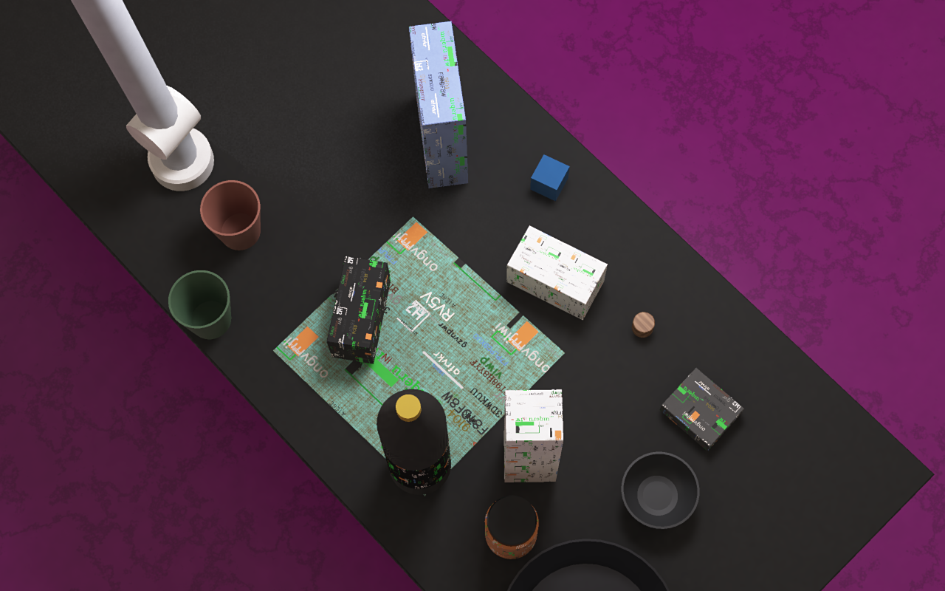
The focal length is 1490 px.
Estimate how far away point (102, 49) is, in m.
1.891
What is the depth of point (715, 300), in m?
2.171
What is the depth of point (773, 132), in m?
2.967
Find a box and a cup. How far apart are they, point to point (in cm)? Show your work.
Box: pixel (359, 309), depth ≈ 209.1 cm
Cup: pixel (232, 213), depth ≈ 221.8 cm
Gap across the image ≈ 24.3 cm
Depth gap = 221.8 − 209.1 = 12.7 cm
Total distance = √(gap across the image² + depth gap²) = √(24.3² + 12.7²) = 27.4 cm
